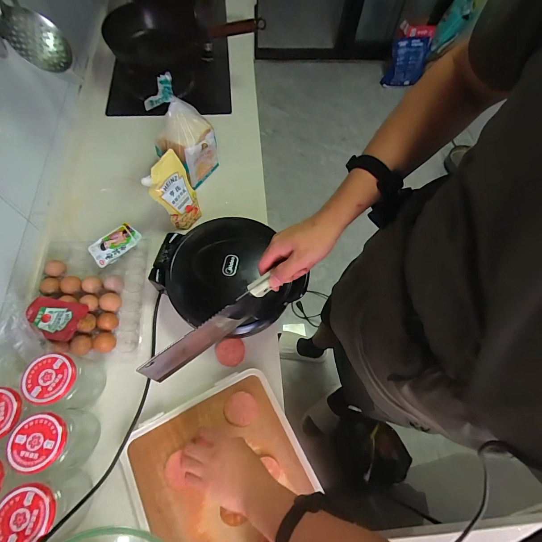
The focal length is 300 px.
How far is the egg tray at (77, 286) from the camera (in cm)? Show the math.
Edges: (85, 249), (85, 353)
Actual size: about 23.7 cm
Apparent size = 353 - 249 = 104 px
Depth = focal length * actual size / apparent size = 300 * 23.7 / 104 = 68.4 cm
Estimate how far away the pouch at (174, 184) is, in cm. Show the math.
Edges: (154, 163), (196, 222)
Actual size: about 17.6 cm
Apparent size = sqrt((196 - 154)^2 + (222 - 163)^2) = 72 px
Depth = focal length * actual size / apparent size = 300 * 17.6 / 72 = 73.3 cm
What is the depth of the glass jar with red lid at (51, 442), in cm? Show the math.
Edges: (3, 449), (100, 431)
Actual size: about 17.5 cm
Apparent size = sqrt((100 - 3)^2 + (449 - 431)^2) = 99 px
Depth = focal length * actual size / apparent size = 300 * 17.5 / 99 = 53.0 cm
